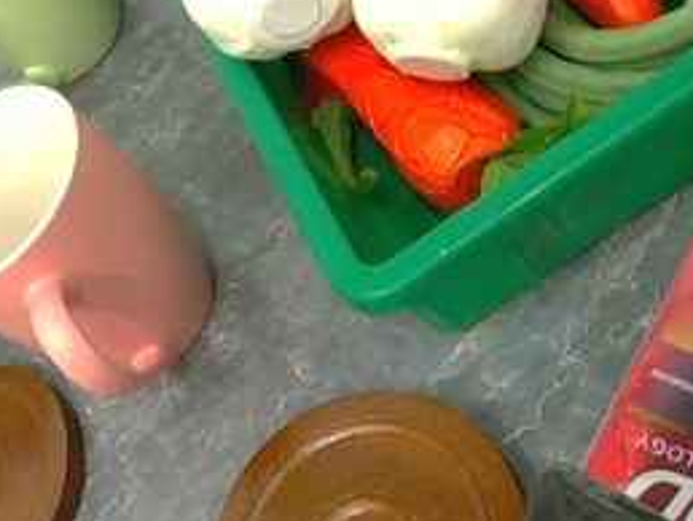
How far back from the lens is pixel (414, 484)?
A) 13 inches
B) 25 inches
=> A) 13 inches
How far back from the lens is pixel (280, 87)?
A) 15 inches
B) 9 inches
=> A) 15 inches
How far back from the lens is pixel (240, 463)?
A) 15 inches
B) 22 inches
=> A) 15 inches
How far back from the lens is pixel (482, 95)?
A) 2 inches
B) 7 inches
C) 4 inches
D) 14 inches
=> D) 14 inches
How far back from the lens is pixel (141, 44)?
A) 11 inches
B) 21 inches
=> B) 21 inches
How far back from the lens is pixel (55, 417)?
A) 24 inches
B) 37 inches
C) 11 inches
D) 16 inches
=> D) 16 inches
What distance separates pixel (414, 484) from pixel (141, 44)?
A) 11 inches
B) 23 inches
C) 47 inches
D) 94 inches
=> A) 11 inches
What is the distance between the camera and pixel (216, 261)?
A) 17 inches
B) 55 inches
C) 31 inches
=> A) 17 inches
